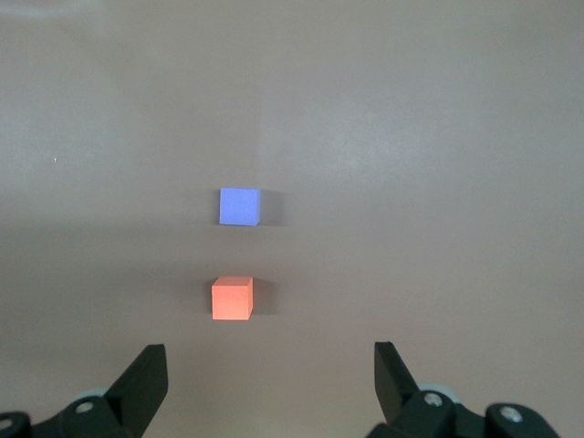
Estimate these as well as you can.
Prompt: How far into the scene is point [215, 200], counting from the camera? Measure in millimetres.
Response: 641

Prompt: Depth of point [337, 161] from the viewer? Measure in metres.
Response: 0.629

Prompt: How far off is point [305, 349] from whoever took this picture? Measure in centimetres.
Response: 67.2

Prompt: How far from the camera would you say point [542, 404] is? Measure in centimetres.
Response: 67.3

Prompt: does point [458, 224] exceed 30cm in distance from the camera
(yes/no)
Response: yes

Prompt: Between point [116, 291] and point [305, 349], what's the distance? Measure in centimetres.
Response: 37.5

